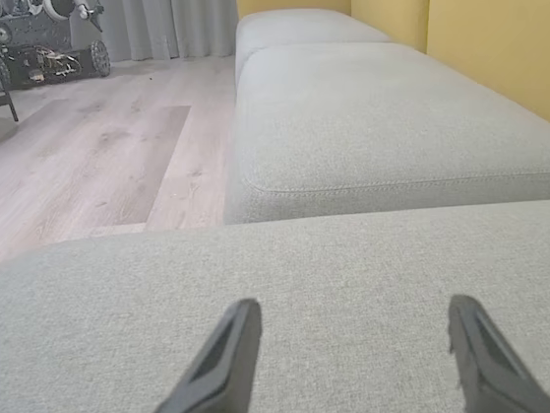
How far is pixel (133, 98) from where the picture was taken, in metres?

2.655 metres

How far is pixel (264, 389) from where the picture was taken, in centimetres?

26.7 centimetres

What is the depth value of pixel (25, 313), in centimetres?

38.0 centimetres

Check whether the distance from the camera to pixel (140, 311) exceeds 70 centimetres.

no

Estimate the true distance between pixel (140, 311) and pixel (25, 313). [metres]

0.092 metres

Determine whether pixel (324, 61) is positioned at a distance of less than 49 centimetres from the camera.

no

